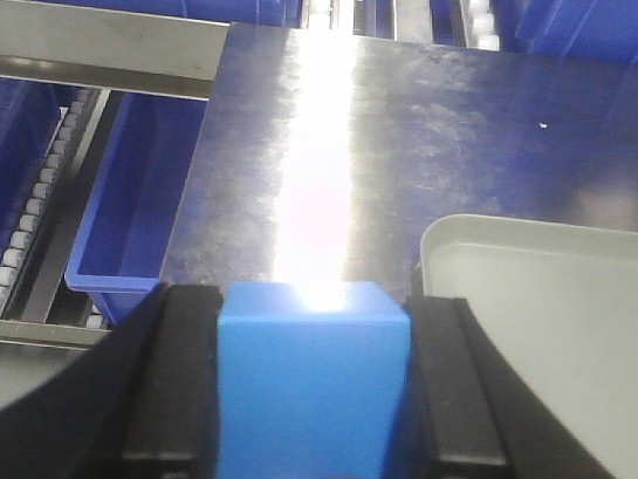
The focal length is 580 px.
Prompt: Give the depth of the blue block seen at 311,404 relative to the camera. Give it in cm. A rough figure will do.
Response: about 10 centimetres

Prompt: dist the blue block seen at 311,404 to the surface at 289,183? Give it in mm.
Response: about 264 millimetres

